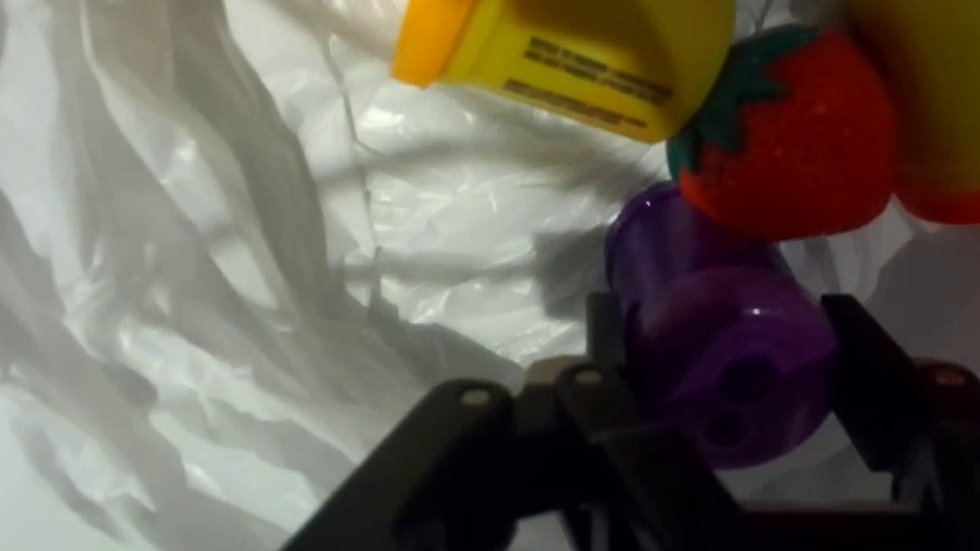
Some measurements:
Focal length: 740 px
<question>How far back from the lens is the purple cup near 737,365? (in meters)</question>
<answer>0.140</answer>
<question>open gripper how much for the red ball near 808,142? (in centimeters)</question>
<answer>4.4</answer>
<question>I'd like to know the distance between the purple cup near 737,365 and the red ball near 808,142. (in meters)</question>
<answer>0.044</answer>
